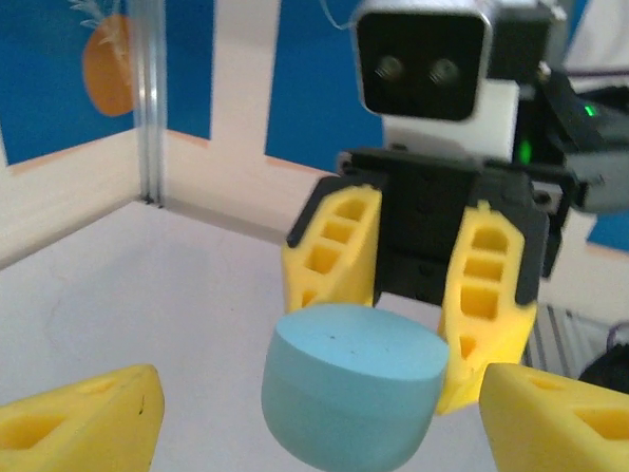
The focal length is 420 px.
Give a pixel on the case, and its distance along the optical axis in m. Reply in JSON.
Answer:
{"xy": [351, 402], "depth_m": 0.078}

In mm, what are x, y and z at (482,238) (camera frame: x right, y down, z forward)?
(55, 1, 136)

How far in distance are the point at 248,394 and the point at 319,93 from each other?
1.525ft

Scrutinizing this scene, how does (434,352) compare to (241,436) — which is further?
(241,436)

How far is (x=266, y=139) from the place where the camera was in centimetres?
73.6

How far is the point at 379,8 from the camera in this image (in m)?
0.123

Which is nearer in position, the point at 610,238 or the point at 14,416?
the point at 14,416

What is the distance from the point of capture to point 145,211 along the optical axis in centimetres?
76.4

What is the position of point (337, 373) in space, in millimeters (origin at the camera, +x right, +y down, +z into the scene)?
(4, 26, 78)

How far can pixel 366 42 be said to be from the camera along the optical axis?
0.435ft

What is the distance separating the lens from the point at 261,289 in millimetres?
615

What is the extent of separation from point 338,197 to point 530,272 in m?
0.068

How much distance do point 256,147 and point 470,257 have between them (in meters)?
0.660

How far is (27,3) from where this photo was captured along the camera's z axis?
52.4 cm

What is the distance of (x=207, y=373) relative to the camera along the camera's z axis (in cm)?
46.9

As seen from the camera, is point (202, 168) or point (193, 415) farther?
point (202, 168)

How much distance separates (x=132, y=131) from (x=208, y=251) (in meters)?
0.290

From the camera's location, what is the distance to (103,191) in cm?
74.2
